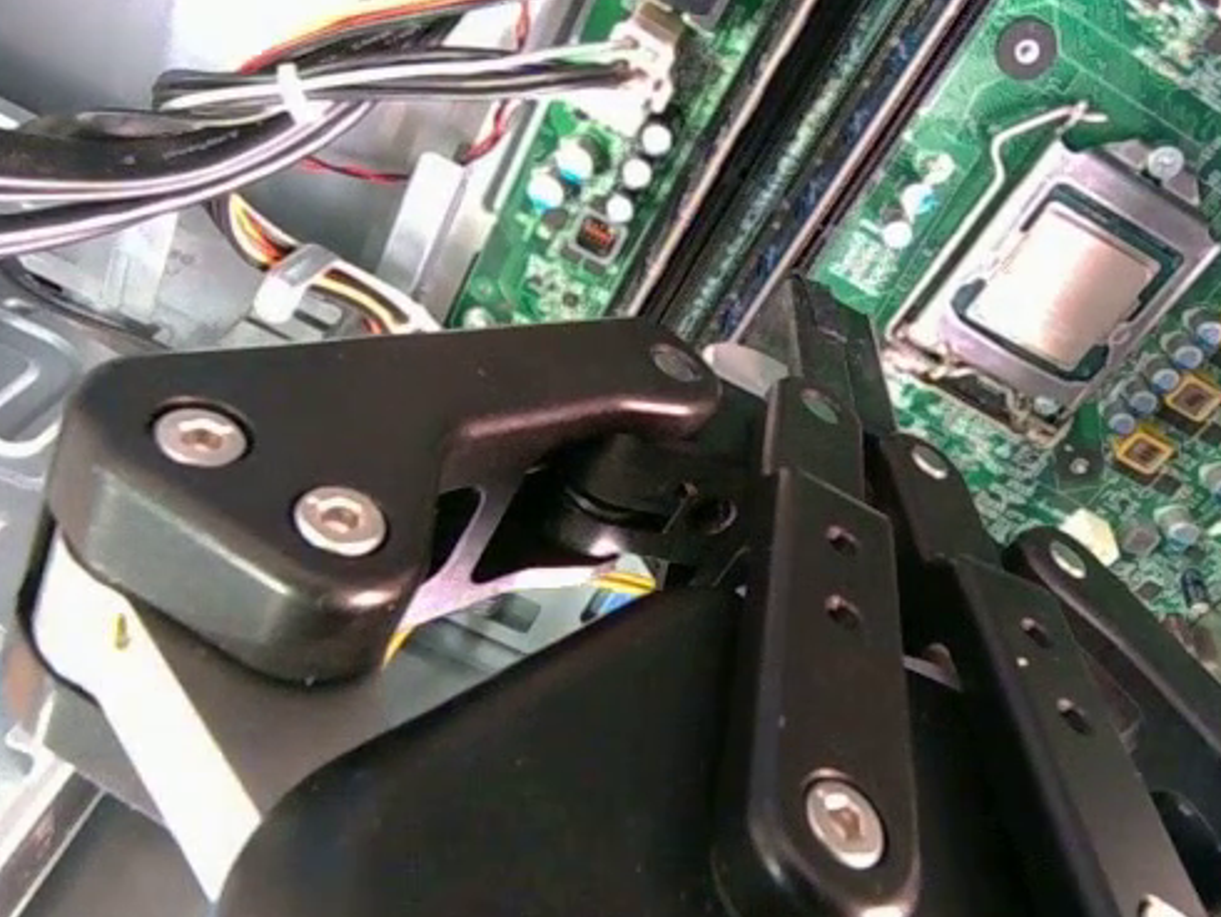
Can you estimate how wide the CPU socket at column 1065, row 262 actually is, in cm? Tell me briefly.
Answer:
To fit around the CPU socket at column 1065, row 262, the fingers should spread 5.0 centimeters.
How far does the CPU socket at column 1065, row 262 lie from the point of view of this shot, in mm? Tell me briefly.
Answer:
The depth of the CPU socket at column 1065, row 262 is 217 millimeters.
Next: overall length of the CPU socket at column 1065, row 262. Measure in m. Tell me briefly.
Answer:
The longest visible dimension of the CPU socket at column 1065, row 262 is 0.071 meters.
